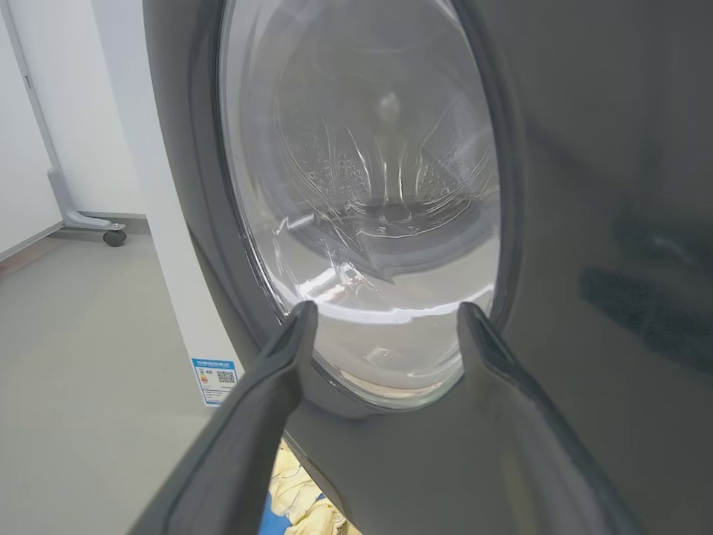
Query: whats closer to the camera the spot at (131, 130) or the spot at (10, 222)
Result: The spot at (131, 130)
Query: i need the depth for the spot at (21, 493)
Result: ~52 centimetres
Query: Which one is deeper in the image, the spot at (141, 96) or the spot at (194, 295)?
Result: The spot at (194, 295)
